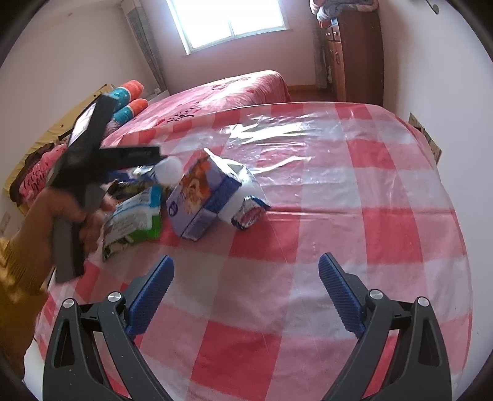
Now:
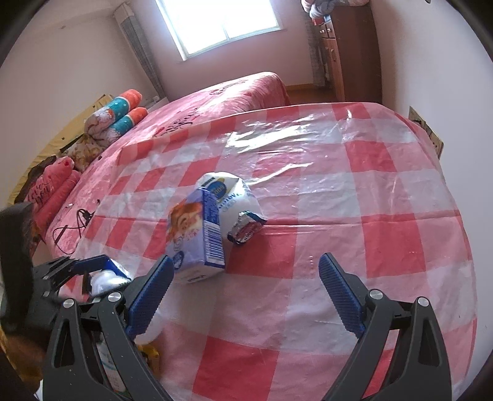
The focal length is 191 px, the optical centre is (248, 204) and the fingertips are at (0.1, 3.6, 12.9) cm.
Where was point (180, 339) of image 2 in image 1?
[179, 324]
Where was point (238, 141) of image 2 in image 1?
[242, 132]
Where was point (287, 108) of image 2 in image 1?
[292, 104]
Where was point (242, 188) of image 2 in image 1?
[247, 175]
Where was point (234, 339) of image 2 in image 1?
[236, 323]
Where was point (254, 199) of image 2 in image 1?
[259, 186]
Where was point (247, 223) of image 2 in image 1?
[251, 208]
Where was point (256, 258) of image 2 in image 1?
[260, 243]
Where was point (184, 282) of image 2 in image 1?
[185, 264]
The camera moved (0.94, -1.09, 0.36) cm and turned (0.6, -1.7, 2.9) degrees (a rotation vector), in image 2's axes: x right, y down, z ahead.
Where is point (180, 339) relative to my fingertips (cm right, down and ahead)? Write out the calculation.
In image 1: (179, 324)
Lens distortion: too large to triangulate
Depth ≈ 12.1 cm
Right of the camera ≈ -5.7 cm
Down from the camera ≈ 11.2 cm
From the fingertips = (right, down, depth) - fingertips = (-5.7, 11.2, 12.1) - (0.1, 3.6, 12.9) = (-5.8, 7.6, -0.8) cm
Between the fingers? no
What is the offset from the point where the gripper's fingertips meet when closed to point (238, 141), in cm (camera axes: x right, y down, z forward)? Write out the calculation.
In image 1: (242, 132)
Lens distortion: small
Corrected for the turn = (242, 132) rotated by (-0.6, 1.7, -2.9) degrees = (244, 135)
Disparity in x = 244 - 238 = 6 px, too small to triangulate
Depth ≈ 28.3 cm
Right of the camera ≈ -1.5 cm
Down from the camera ≈ -9.8 cm
From the fingertips = (right, down, depth) - fingertips = (-1.5, -9.8, 28.3) - (0.1, 3.6, 12.9) = (-1.6, -13.4, 15.4) cm
Between the fingers? no
